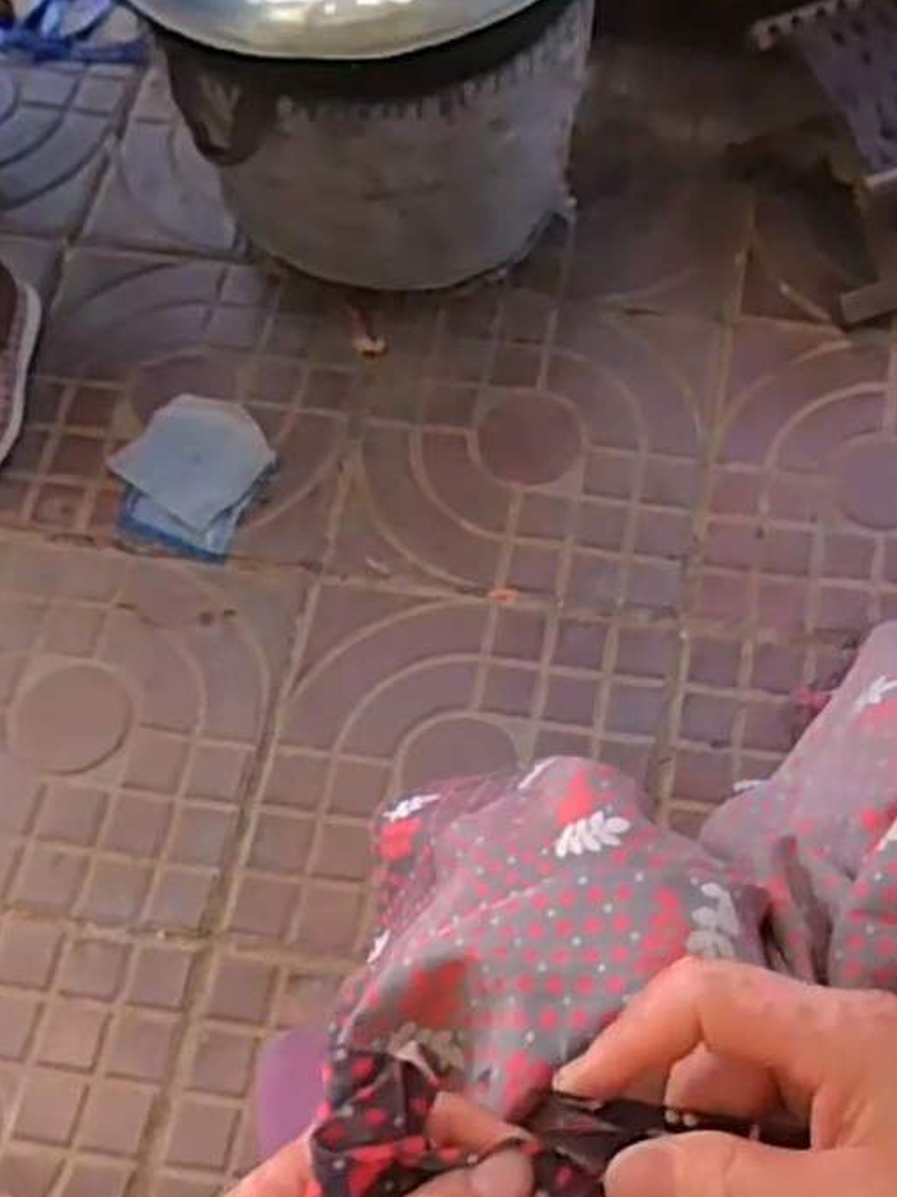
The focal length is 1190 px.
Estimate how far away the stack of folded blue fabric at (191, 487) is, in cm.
100.7
